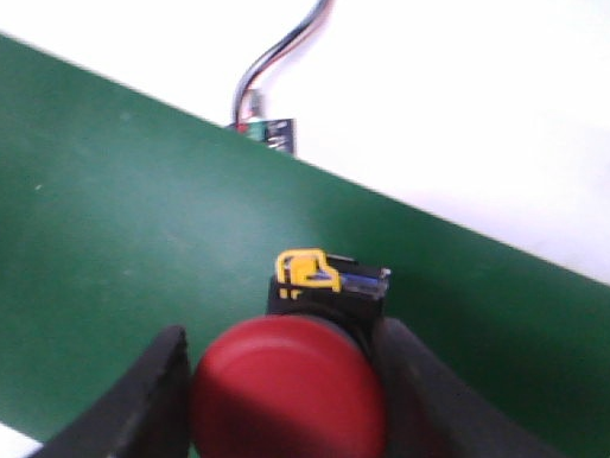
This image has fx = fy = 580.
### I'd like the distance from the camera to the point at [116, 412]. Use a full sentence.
The range from the camera to the point at [116, 412] is 0.081 m.

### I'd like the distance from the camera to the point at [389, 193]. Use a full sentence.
The range from the camera to the point at [389, 193] is 0.299 m.

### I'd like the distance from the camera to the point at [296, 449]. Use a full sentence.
The range from the camera to the point at [296, 449] is 0.100 m.

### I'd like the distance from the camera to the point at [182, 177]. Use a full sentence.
The range from the camera to the point at [182, 177] is 0.236 m.

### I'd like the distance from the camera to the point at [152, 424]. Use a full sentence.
The range from the camera to the point at [152, 424] is 0.083 m.

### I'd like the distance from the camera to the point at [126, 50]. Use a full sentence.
The range from the camera to the point at [126, 50] is 0.309 m.

